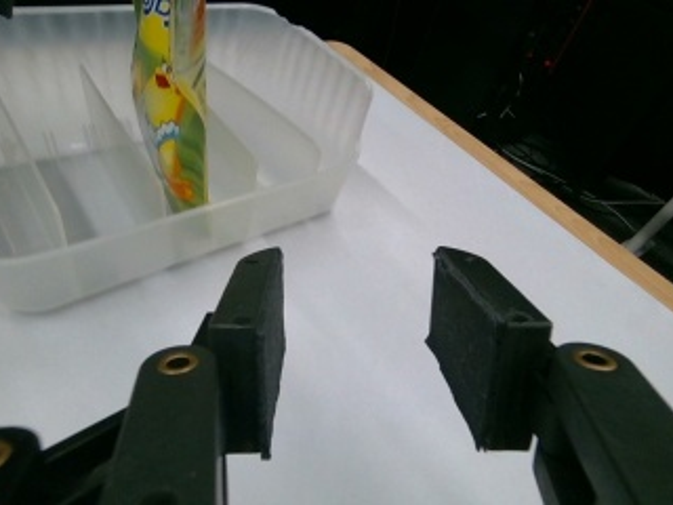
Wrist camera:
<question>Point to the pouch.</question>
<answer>(171, 99)</answer>
